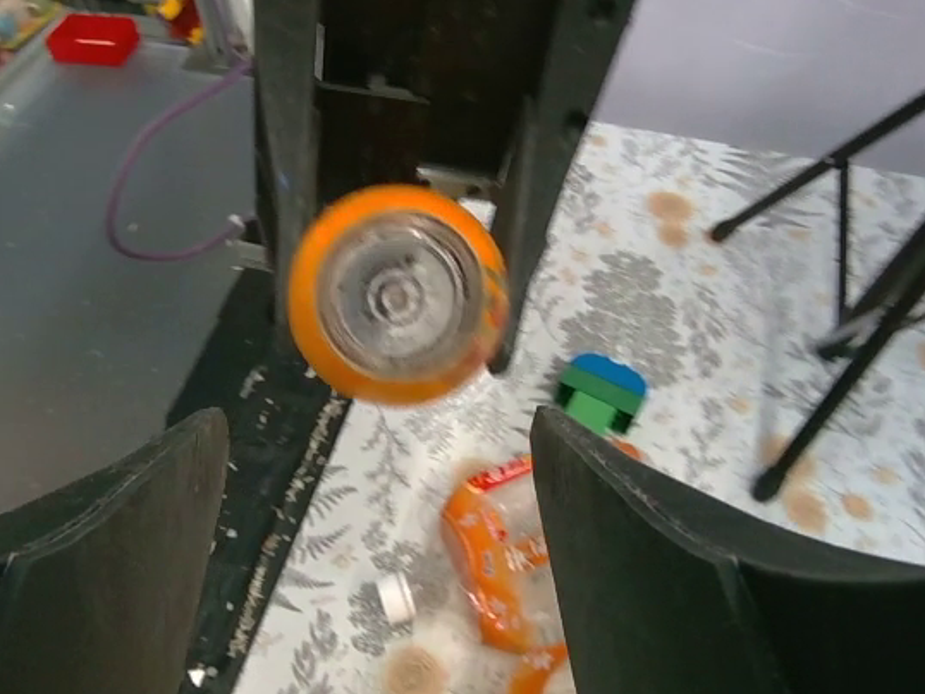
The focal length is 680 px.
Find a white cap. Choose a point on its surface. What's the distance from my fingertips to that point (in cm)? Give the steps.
Where the fingertips would meet: at (379, 424), depth: about 14.9 cm
White cap: at (394, 591), depth: about 42.3 cm
Forward = object depth - fingertip depth = 42.3 - 14.9 = 27.4 cm
Right of the fingertips: about 0.7 cm
Down from the fingertips: about 14.1 cm
Distance = sqrt(forward^2 + right^2 + down^2) = sqrt(27.4^2 + 0.7^2 + 14.1^2) = 30.8 cm
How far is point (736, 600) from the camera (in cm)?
6.3
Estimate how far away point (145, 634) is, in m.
0.099
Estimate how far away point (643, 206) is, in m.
0.681
